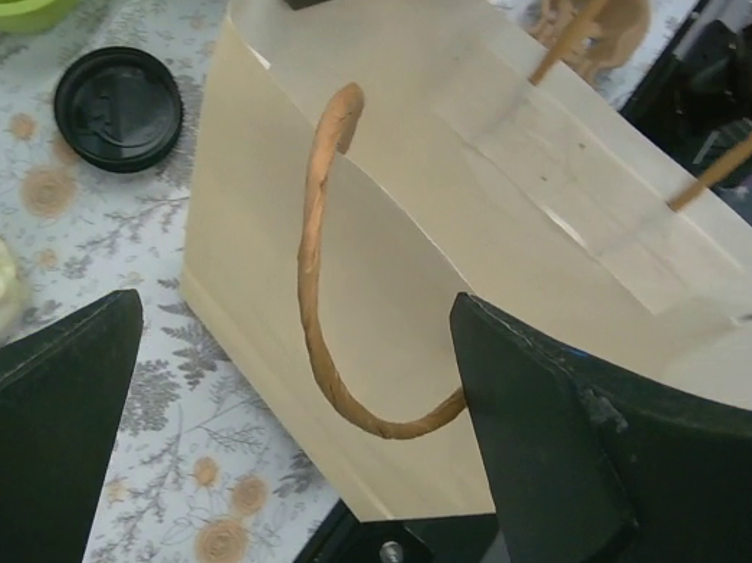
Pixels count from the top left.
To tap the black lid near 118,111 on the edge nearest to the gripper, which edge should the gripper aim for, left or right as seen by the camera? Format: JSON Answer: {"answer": "right"}
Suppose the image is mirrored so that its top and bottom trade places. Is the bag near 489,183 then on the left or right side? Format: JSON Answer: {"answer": "right"}
